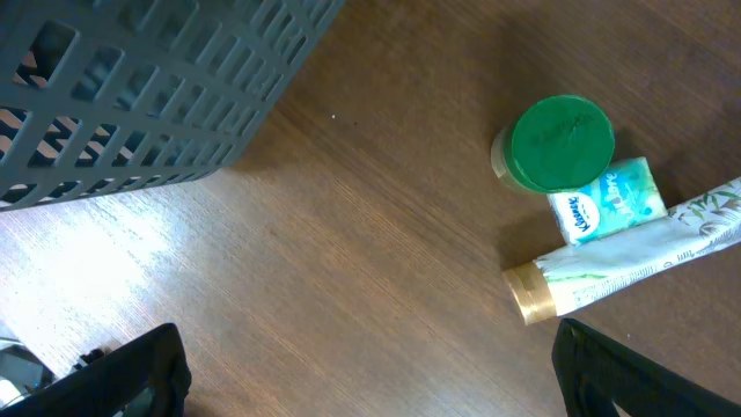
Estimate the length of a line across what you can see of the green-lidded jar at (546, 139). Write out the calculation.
True span ≈ 6.2 cm
Opposite edges: (525, 113), (584, 184)
Span in the image = sqrt((584 - 525)^2 + (184 - 113)^2) = 92 px
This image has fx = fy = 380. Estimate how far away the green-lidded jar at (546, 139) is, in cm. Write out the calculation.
Distance = focal length * true span / span in the image = 380 * 6.2 / 92 = 25.6 cm
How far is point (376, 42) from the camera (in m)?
0.351
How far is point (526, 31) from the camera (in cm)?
33.2
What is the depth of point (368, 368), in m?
0.364
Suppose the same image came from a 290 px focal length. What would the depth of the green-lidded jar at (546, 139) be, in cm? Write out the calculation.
Distance = focal length * true span / span in the image = 290 * 6.2 / 92 = 19.5 cm
